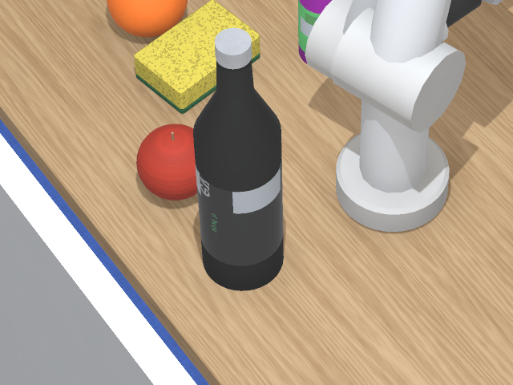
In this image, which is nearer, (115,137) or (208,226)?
(208,226)

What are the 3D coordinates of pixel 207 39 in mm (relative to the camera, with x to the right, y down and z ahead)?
(-49, -153, 1915)

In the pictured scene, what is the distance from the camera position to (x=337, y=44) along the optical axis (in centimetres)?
176.6

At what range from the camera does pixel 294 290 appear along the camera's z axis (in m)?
1.769

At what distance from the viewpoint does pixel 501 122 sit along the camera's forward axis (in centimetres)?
188.7

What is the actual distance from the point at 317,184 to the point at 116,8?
0.277 m

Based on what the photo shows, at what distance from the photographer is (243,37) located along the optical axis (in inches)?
61.32

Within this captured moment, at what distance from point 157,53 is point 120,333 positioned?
82.7 centimetres

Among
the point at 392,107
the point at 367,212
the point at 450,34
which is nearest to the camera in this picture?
the point at 392,107

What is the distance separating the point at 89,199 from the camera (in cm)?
183.9

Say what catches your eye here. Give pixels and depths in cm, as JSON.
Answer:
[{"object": "bottle", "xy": [239, 173], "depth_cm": 163.1}]

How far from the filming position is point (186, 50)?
6.255ft

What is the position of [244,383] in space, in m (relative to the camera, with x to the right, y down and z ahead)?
(-0.010, 0.171, 1.709)

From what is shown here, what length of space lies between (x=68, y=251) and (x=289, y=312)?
630 millimetres

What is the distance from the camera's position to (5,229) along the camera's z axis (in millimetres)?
1226

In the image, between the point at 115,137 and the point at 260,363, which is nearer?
the point at 260,363

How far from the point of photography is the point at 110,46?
1.959 m

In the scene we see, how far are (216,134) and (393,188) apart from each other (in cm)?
24.0
